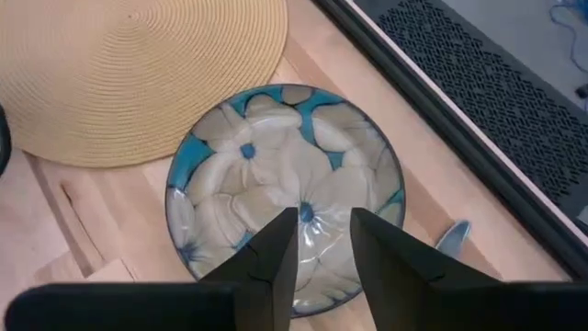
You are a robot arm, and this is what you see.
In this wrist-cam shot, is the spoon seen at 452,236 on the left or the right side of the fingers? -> Right
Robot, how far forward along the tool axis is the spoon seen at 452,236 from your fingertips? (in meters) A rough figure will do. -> Approx. 0.15 m
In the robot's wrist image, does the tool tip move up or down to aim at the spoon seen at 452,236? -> Down
